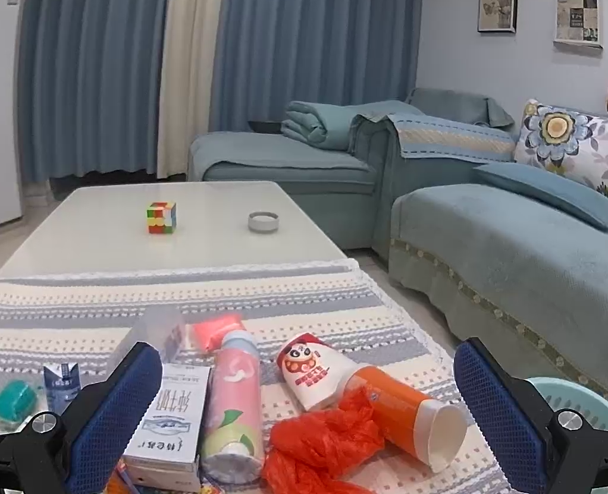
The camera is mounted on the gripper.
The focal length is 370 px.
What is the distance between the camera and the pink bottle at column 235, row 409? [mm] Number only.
275

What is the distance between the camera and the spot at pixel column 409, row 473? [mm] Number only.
269

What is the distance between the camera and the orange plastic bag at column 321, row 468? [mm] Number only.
241

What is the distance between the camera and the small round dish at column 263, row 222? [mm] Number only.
795

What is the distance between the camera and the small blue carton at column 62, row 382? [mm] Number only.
261

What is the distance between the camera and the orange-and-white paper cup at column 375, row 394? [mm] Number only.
286

